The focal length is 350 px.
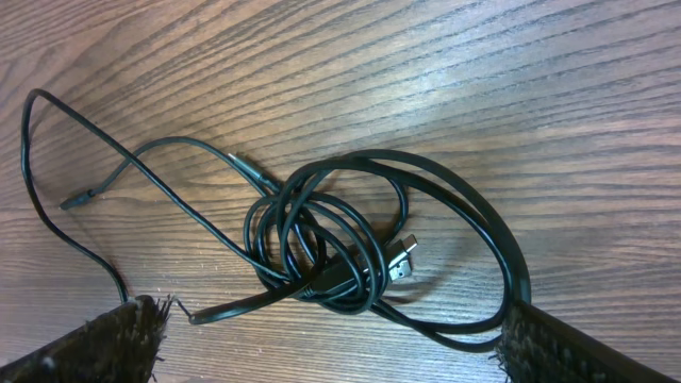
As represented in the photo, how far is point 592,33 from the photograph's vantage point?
158 mm

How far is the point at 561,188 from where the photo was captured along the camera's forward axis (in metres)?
0.173

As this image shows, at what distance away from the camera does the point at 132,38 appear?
0.242 meters

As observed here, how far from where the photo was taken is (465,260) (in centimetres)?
19.6

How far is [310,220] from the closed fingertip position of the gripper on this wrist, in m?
0.116

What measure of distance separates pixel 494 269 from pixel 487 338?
43mm

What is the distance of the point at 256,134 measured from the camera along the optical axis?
0.224 metres

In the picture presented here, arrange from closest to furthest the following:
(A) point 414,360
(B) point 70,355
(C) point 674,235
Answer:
(B) point 70,355, (C) point 674,235, (A) point 414,360

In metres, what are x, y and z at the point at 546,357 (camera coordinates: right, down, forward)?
(0.046, 0.037, 0.076)

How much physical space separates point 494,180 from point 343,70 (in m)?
0.103

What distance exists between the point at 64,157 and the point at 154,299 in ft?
0.464

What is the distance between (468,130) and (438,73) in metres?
0.034

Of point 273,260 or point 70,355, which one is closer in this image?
point 70,355

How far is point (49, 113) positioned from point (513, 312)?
1.174ft

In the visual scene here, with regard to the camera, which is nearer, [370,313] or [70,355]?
[70,355]

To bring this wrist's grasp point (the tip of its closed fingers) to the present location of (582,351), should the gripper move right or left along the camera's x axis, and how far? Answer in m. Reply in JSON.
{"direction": "right", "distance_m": 0.047}

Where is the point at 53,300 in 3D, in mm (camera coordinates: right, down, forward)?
(-273, 107, 329)

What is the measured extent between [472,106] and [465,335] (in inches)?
5.20

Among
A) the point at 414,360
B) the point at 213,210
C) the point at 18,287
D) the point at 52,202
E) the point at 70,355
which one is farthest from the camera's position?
the point at 18,287

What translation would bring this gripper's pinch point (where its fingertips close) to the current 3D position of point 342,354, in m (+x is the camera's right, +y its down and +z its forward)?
(0.003, 0.078, 0.140)

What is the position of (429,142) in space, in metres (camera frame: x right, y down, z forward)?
(0.051, -0.026, 0.190)

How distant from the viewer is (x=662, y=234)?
0.163 meters

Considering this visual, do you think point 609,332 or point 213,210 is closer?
point 609,332

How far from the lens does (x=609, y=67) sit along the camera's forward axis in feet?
0.517

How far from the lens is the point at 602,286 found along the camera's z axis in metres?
0.175

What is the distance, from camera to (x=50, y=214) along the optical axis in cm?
30.7

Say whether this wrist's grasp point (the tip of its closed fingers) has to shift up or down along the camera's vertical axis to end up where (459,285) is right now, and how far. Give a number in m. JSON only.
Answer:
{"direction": "down", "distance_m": 0.021}
